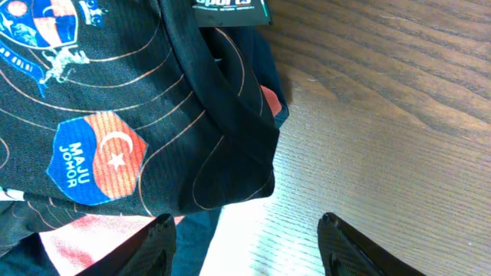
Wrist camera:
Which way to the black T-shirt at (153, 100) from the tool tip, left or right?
Left
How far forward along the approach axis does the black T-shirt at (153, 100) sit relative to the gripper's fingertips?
~3.1 centimetres
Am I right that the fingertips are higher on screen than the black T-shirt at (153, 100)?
No
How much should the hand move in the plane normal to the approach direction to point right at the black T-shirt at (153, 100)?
3.9 centimetres to the left, 4.0 centimetres up
